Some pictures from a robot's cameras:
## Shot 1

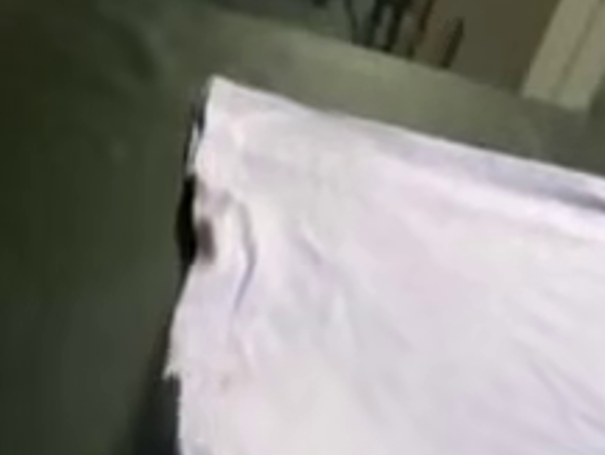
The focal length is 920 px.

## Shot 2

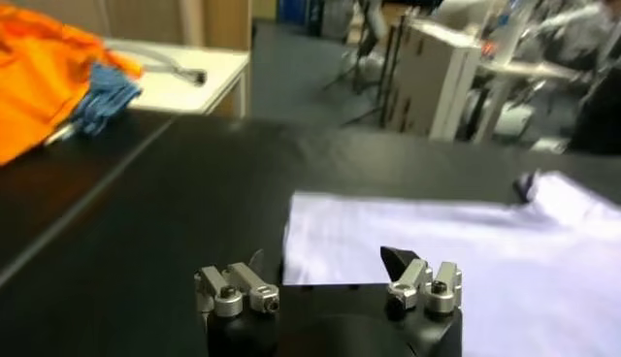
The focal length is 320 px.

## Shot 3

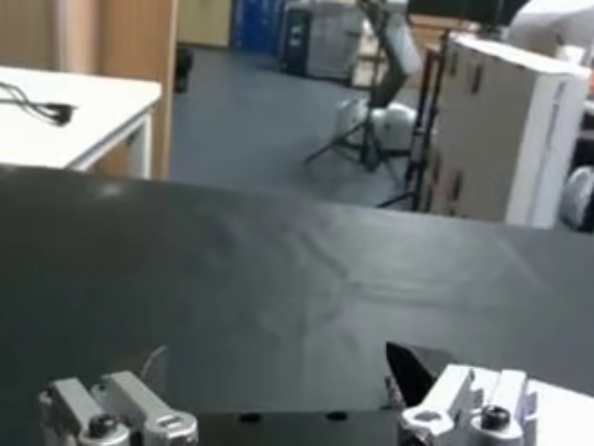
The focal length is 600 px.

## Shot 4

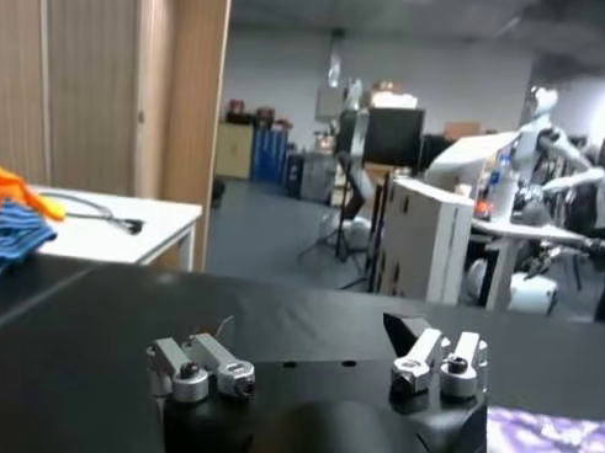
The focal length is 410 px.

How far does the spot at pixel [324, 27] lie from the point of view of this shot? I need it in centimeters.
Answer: 667.7 centimetres
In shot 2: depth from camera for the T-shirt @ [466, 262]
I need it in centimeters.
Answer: 37.2 centimetres
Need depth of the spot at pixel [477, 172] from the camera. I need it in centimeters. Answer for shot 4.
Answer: 242.0 centimetres
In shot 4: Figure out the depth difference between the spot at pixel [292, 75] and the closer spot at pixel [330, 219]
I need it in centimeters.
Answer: 274.7 centimetres
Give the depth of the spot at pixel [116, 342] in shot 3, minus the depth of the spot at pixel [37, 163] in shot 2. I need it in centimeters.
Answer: -9.3 centimetres
